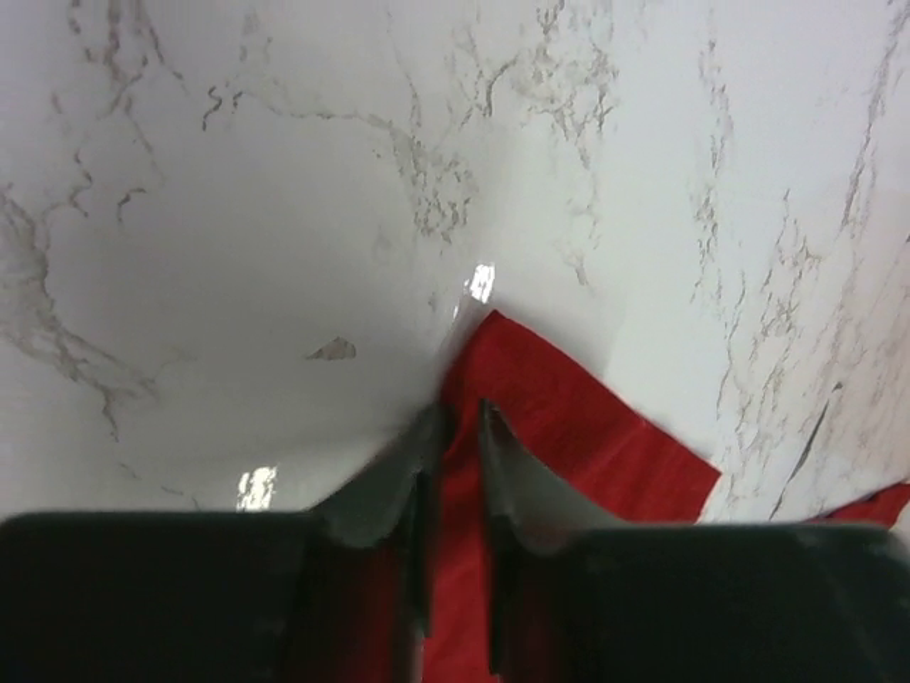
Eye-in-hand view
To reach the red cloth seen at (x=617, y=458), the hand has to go right.
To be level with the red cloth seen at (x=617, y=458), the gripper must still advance 1.7 centimeters.
